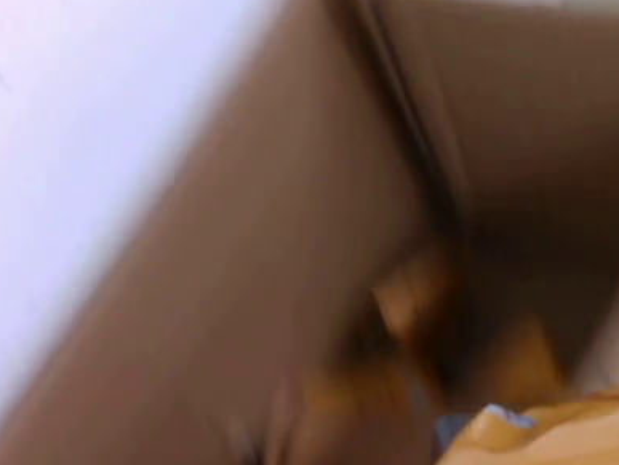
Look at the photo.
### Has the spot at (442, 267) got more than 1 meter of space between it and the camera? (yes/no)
No.

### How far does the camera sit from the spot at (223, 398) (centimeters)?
45.1 centimeters, roughly.

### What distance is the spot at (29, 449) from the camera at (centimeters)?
Its depth is about 36.5 centimeters.

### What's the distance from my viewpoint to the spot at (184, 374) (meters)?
The depth is 0.423 meters.

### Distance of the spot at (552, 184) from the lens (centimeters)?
That's 47.1 centimeters.

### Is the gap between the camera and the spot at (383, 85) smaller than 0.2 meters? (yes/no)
No.

